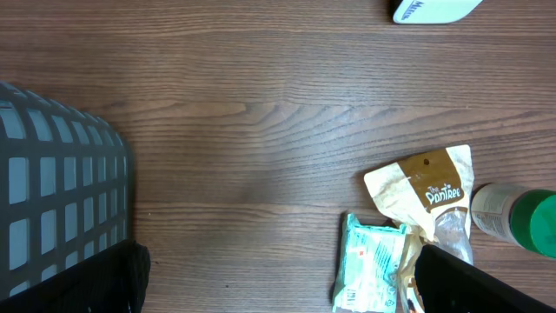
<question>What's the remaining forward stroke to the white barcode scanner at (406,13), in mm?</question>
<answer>Around 288 mm to go.</answer>
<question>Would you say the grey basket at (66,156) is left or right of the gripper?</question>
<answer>Left, I think.</answer>
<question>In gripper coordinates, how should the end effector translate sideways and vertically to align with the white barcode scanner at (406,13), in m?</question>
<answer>Go 0.145 m to the right and 0.079 m up.</answer>
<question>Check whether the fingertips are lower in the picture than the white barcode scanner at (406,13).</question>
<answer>Yes.</answer>
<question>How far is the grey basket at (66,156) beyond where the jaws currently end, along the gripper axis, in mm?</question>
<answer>106 mm or so.</answer>
